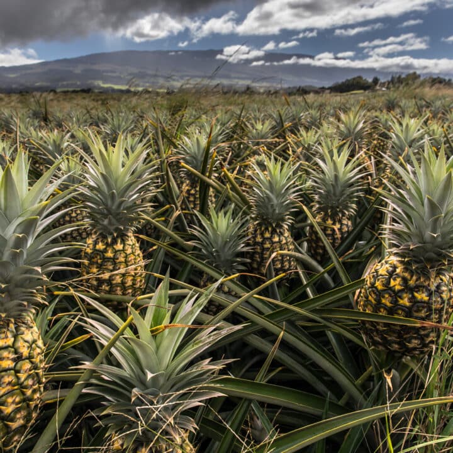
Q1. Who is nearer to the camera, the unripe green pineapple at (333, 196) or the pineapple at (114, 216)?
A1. The nearer one is the pineapple.

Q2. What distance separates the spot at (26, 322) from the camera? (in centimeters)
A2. About 64.7 cm from the camera.

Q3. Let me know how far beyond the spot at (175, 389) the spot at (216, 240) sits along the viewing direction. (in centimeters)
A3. My estimate is 38.0 cm.

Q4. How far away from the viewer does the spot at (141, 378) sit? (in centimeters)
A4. Around 59.3 cm.

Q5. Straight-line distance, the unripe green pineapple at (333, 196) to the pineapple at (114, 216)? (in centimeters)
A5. Just about 55.3 cm.

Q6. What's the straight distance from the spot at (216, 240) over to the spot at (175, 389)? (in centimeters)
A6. Straight line: 42.8 cm.

